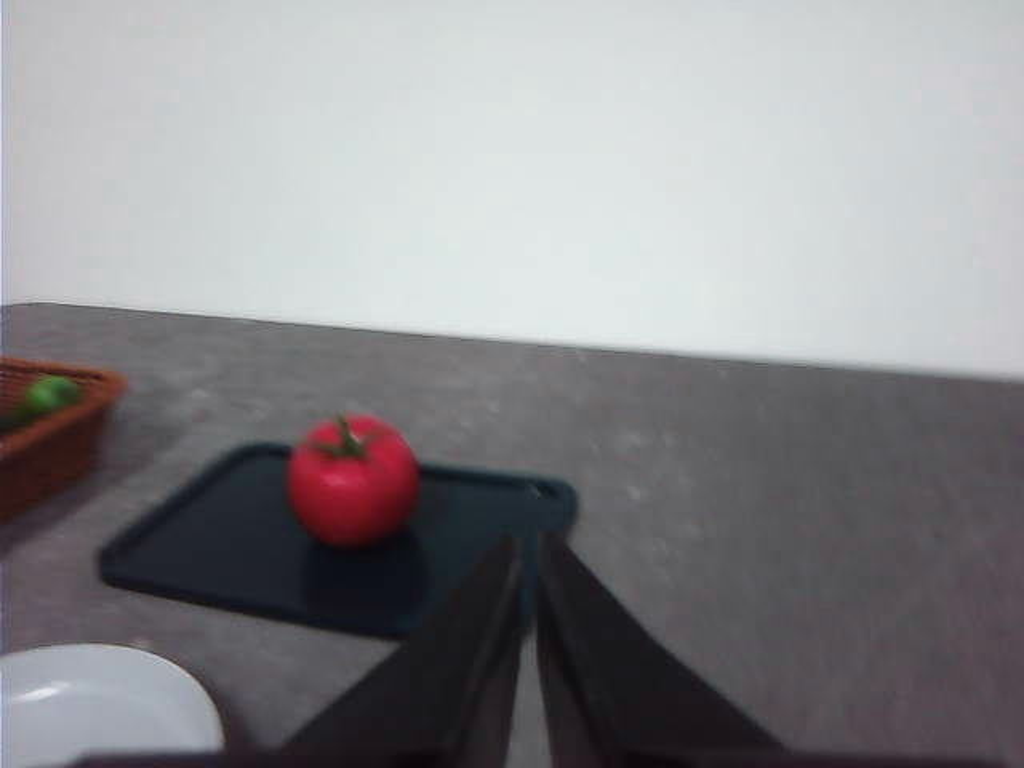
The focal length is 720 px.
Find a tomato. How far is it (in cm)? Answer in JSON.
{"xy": [354, 472], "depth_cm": 41.2}
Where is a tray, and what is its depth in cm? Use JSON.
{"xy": [226, 544], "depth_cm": 44.4}
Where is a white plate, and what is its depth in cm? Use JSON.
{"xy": [76, 700], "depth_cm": 33.4}
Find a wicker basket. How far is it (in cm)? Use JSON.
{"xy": [52, 452], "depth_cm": 48.4}
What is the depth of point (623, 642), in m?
0.085
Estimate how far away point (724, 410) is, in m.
0.606
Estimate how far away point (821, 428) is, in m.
0.576
